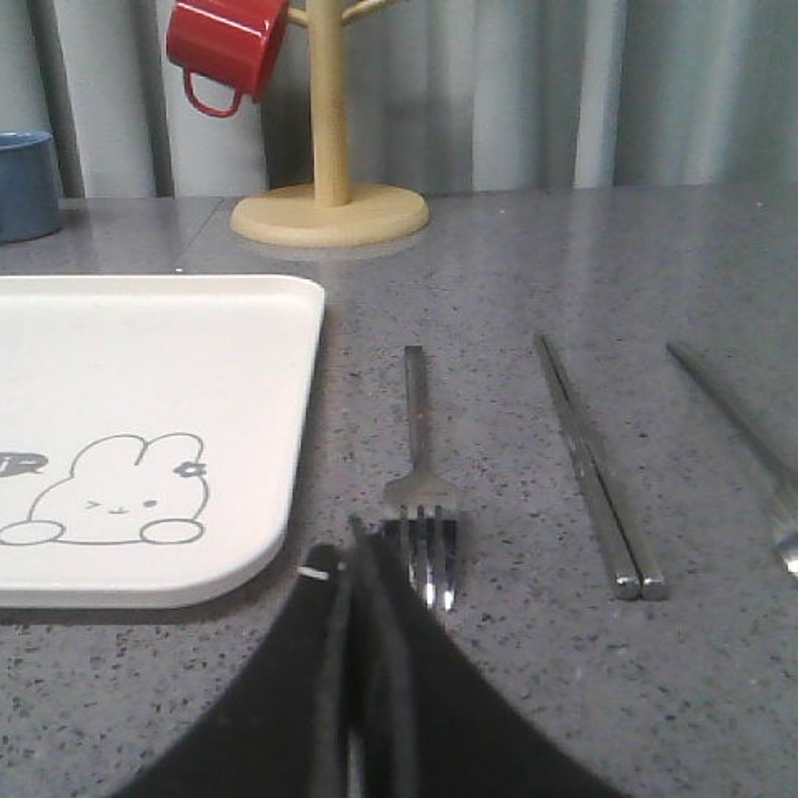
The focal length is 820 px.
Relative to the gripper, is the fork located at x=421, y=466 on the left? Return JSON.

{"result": false}

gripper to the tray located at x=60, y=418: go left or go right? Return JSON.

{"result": "left"}

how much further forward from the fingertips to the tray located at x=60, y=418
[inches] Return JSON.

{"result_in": 8.3}

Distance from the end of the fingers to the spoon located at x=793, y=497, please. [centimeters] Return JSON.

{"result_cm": 21.5}

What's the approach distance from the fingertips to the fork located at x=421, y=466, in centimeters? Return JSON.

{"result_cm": 16.4}

